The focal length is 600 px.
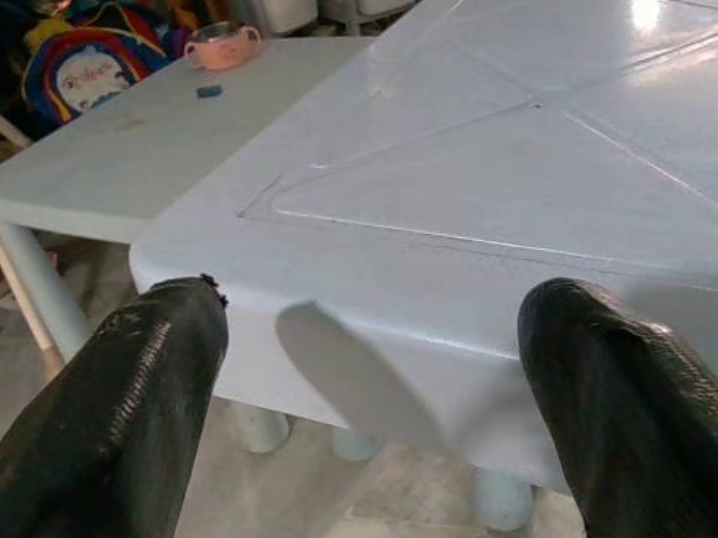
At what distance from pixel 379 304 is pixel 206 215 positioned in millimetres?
74

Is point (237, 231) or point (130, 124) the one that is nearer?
point (237, 231)

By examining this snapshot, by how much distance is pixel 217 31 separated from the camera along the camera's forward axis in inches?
45.86

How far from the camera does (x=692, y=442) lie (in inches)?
2.47

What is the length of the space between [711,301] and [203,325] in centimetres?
10.7

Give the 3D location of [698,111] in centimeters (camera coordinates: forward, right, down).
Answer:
(21.6, 12.1, -5.6)

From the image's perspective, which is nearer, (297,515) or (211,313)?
(211,313)

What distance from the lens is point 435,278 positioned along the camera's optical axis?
0.146 meters

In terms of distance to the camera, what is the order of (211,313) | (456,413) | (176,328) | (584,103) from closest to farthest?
(176,328)
(211,313)
(456,413)
(584,103)

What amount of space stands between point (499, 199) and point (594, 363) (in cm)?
10.4

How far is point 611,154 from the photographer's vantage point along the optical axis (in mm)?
194

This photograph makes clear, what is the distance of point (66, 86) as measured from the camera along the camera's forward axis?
4.089 ft

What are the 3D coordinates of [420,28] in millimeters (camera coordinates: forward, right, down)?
(339, 34, -136)

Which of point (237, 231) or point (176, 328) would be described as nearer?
point (176, 328)

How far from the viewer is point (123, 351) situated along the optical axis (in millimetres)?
70

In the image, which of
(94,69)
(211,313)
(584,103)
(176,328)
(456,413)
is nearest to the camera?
(176,328)

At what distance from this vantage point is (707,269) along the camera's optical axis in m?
0.141

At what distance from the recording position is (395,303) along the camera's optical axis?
0.457ft

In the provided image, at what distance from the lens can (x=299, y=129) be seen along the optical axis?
9.23 inches

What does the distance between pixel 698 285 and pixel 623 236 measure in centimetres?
2.5

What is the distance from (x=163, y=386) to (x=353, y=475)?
0.905 meters

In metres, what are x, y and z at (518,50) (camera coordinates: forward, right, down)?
(0.292, 0.077, -0.106)

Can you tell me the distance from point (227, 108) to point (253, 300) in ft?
2.952
